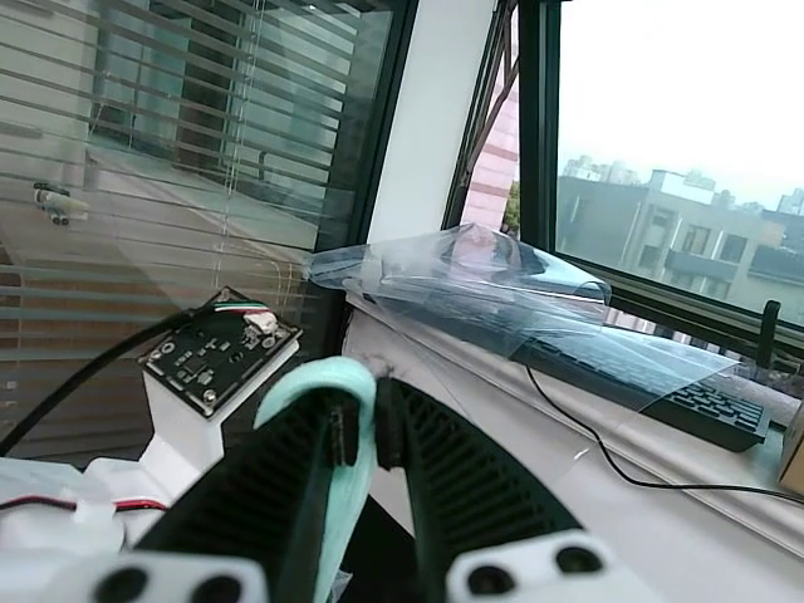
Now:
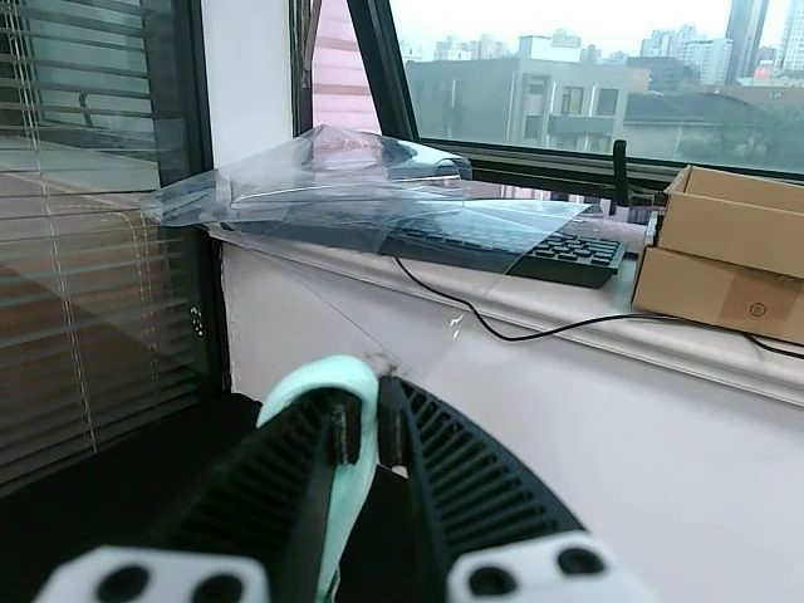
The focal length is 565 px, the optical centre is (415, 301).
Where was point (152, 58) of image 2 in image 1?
[342, 138]
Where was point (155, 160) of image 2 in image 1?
[316, 223]
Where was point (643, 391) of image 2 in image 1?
[773, 579]
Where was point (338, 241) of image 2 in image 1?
[470, 336]
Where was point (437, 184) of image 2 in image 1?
[573, 302]
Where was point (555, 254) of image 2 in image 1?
[695, 404]
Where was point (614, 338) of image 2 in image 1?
[753, 513]
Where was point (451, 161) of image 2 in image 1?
[597, 285]
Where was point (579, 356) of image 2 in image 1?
[706, 521]
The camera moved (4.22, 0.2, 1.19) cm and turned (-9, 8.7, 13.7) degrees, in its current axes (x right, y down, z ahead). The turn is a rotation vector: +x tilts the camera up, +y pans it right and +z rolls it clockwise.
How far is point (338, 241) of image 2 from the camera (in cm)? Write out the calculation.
In image 1: (470, 336)
Lens distortion: small
Without the rotation = (470, 336) rotated by (9, -8.7, -13.7) degrees = (381, 244)
Disparity in x = 381 − 338 = 43 px
Pixels from centre = 381 − 415 = -34 px
Depth = (focal length × move right − pixels from centre × move ahead) ÷ disparity = (565 × 4.22 − (-34) × 1.19) ÷ 43 = (2384.3 − (-40.46)) ÷ 43 = 2424.76 ÷ 43 = 56.4 cm
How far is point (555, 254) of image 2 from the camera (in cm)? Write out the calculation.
In image 1: (695, 404)
Lens distortion: small
Without the rotation = (695, 404) rotated by (9, -8.7, -13.7) degrees = (599, 257)
Disparity in x = 599 − 555 = 44 px
Pixels from centre = 599 − 415 = 184 px
Depth = (focal length × move right − pixels from centre × move ahead) ÷ disparity = (565 × 4.22 − 184 × 1.19) ÷ 44 = (2384.3 − 218.96) ÷ 44 = 2165.34 ÷ 44 = 49.2 cm
